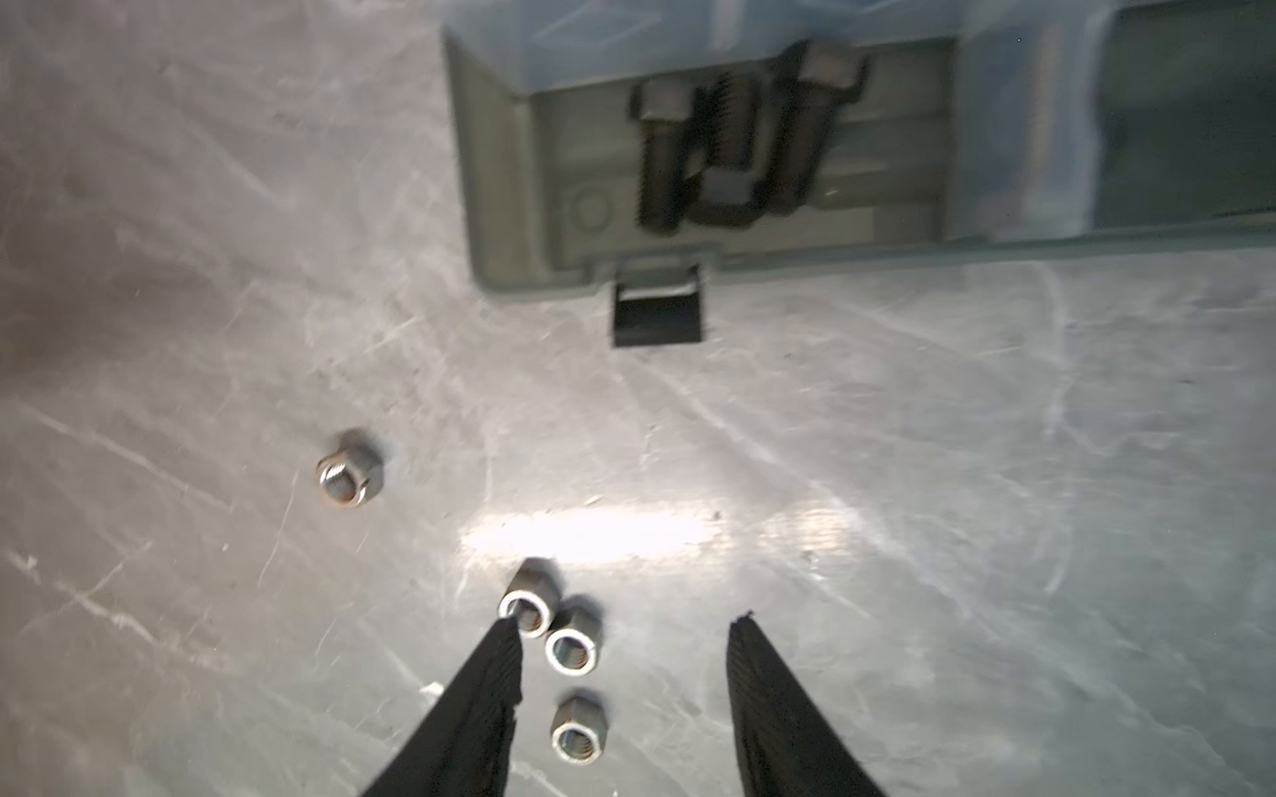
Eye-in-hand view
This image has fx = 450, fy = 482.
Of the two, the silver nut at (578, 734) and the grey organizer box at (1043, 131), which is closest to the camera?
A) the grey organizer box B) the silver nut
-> A
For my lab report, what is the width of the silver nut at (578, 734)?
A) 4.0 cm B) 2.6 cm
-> B
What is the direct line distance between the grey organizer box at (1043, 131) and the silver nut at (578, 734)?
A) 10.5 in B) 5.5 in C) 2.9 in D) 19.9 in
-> A
